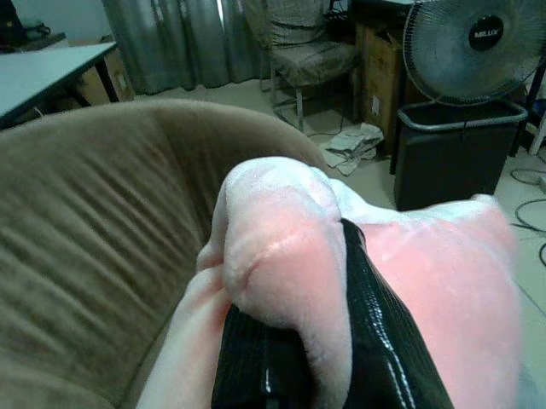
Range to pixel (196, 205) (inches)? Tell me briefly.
Pixel (196, 205) sits 27.3 inches from the camera.
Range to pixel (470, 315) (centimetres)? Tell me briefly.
Pixel (470, 315) is at a depth of 11.0 centimetres.
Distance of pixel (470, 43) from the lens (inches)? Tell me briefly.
The range from the camera to pixel (470, 43) is 41.8 inches.
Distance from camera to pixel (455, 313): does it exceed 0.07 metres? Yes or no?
yes
